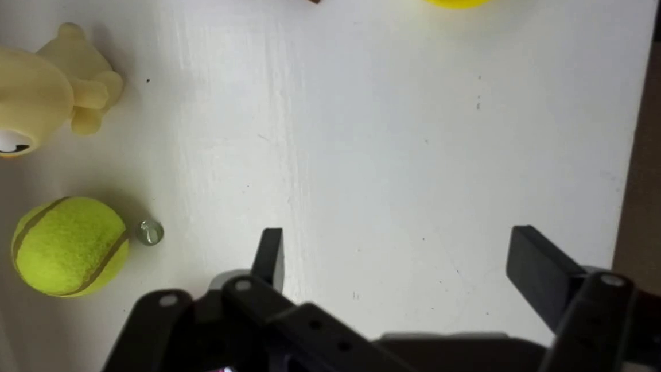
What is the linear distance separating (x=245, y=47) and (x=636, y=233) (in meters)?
0.921

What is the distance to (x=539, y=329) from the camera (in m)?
0.272

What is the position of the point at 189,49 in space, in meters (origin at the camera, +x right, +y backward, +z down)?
(-0.084, -0.249, -0.082)

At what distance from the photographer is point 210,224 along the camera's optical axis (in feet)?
0.928

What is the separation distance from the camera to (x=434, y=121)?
0.243m

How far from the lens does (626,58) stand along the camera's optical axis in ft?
0.718

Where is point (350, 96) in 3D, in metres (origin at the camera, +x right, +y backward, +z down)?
(0.011, -0.245, -0.052)

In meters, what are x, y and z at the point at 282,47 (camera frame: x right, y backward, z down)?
(-0.028, -0.242, -0.080)

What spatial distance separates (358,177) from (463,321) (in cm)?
11.9

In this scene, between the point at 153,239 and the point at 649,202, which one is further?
the point at 649,202

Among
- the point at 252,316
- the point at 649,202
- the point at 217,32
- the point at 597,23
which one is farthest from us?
the point at 649,202

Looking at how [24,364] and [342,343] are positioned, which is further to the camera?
[24,364]

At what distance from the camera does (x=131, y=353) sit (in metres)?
0.089

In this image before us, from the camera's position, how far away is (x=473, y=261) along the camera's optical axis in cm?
26.5

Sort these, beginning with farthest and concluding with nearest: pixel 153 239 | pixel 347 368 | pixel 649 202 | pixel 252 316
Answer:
pixel 649 202 → pixel 153 239 → pixel 252 316 → pixel 347 368

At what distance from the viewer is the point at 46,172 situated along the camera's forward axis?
288 millimetres

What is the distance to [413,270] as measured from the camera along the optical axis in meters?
0.273

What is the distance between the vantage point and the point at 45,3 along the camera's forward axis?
25.3 centimetres

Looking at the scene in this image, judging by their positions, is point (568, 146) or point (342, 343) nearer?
point (342, 343)

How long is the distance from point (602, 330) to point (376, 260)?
0.187 metres

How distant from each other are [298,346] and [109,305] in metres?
0.287

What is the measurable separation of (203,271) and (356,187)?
0.126 m

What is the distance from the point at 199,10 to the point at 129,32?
0.048 meters
